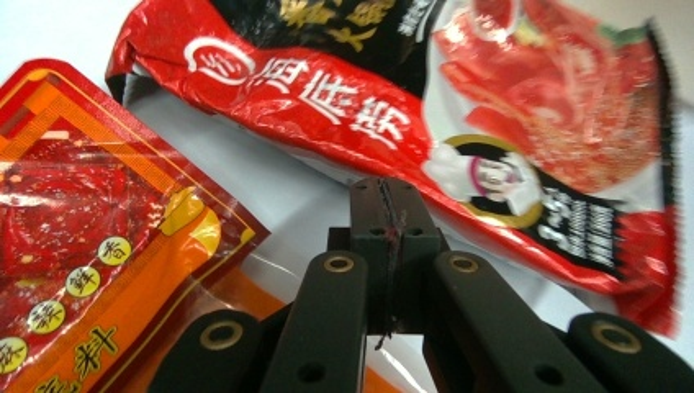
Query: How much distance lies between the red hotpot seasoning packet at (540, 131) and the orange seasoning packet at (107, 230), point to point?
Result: 15.5 centimeters
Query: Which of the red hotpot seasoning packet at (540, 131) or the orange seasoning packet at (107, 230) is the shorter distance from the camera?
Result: the orange seasoning packet
